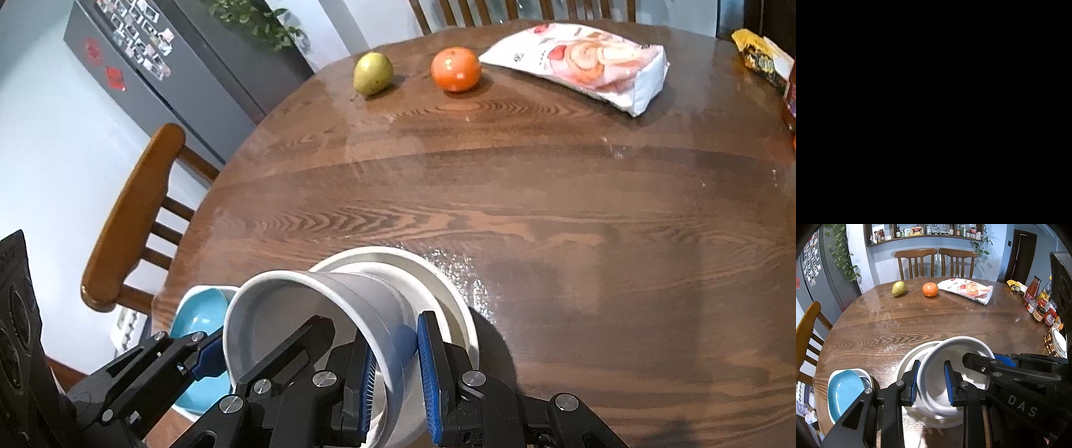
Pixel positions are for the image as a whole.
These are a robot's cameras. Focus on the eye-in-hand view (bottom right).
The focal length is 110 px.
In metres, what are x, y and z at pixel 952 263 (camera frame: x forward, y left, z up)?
(0.953, -0.192, 0.818)

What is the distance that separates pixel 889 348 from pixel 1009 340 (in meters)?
0.33

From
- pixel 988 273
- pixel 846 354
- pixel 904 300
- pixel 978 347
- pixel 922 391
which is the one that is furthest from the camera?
pixel 988 273

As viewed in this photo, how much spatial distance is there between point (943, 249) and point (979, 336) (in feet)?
3.44

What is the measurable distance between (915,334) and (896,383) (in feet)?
0.66

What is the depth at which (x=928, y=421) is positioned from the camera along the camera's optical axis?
0.368 feet

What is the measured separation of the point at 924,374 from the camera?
9.4cm

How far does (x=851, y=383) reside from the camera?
0.16 metres

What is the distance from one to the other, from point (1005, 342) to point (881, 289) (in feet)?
1.90

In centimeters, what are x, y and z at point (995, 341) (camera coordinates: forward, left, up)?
(25.7, -16.6, -1.2)

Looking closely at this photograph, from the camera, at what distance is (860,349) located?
0.24 metres

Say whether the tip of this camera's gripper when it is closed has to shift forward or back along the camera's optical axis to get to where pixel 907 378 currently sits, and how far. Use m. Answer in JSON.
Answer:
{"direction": "back", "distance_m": 0.045}

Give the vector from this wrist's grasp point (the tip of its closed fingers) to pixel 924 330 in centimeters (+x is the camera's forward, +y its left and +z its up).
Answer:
(14.8, 2.6, 5.3)

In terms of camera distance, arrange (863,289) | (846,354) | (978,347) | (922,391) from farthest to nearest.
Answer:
(863,289), (846,354), (978,347), (922,391)

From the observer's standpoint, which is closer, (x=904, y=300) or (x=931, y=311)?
(x=931, y=311)

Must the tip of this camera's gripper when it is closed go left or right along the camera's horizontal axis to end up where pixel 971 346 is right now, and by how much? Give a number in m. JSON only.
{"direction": "right", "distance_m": 0.040}

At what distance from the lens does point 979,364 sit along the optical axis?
92 millimetres

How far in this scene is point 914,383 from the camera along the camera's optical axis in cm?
8.0

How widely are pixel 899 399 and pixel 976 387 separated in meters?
0.06

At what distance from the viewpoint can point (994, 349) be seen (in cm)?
24.1

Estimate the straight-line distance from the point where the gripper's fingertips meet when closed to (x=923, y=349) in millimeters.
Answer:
50

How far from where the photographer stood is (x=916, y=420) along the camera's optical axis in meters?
0.11

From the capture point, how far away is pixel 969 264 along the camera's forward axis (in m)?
1.06

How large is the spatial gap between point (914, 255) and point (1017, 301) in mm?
1005

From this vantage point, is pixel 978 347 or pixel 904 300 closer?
pixel 978 347

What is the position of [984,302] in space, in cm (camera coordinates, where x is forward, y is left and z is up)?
(34.3, -18.4, 12.5)

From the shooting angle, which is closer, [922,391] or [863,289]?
[922,391]
